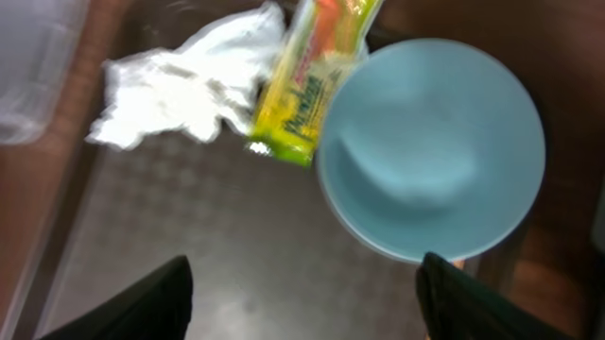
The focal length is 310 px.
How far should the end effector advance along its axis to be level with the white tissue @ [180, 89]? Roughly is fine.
13 centimeters
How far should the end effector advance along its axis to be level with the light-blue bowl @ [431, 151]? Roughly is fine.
12 centimeters
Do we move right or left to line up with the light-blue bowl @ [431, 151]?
Right
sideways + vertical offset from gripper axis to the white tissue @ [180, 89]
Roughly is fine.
Left 8 centimeters, up 4 centimeters
